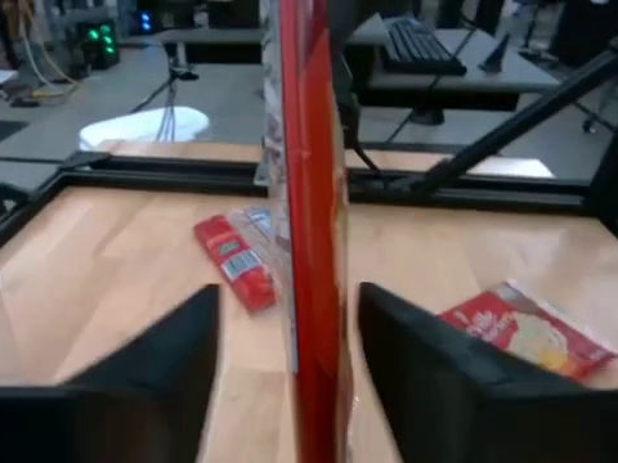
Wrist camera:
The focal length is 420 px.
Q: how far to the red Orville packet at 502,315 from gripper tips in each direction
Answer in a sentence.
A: The displacement from the fingertips to the red Orville packet at 502,315 in the end-effector frame is 21.0 centimetres to the right, 13.6 centimetres down and 22.4 centimetres forward.
